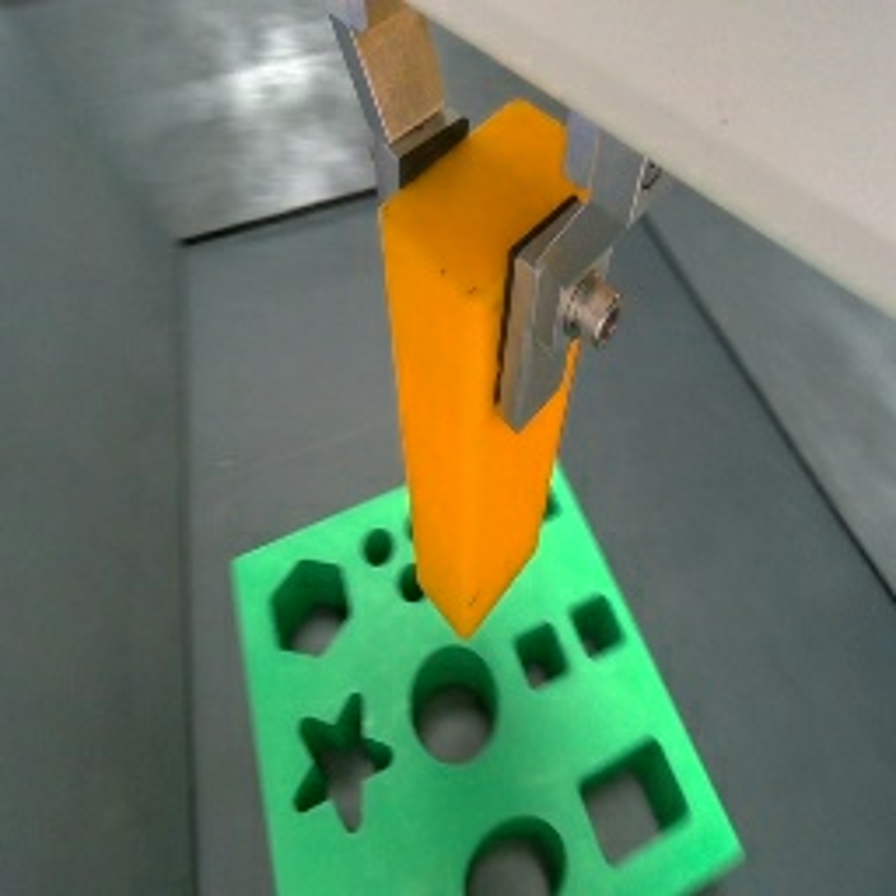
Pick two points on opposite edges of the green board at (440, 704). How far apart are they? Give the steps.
True span ~ 23.7 cm
Edges: (257, 730), (659, 675)
Span in pixels = sqrt((659 - 257)**2 + (730 - 675)**2) = 406 px
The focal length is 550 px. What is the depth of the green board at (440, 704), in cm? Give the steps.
Depth = focal length * true span / span in pixels = 550 * 23.7 / 406 = 32.1 cm
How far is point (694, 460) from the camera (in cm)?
45.8
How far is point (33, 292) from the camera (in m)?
0.415
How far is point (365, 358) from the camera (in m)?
0.517
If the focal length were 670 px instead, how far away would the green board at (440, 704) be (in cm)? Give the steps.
Depth = focal length * true span / span in pixels = 670 * 23.7 / 406 = 39.1 cm
